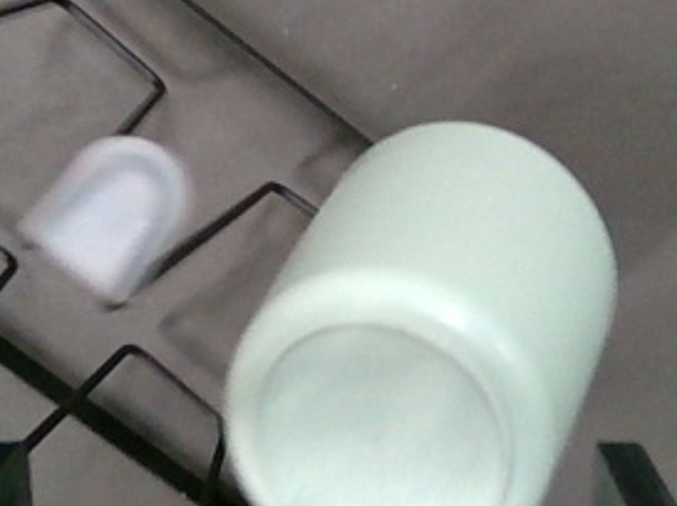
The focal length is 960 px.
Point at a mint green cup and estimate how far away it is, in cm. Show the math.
Pixel: (425, 348)
Opposite edges: (275, 279), (572, 428)
Size in the image = sqrt((572 - 275)^2 + (428 - 279)^2) = 332 px
Real size ≈ 5.7 cm
Depth = focal length * real size / size in the image = 960 * 5.7 / 332 = 16.5 cm
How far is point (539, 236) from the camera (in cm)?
17.7
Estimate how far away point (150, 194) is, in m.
0.153
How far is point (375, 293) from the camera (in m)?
0.156
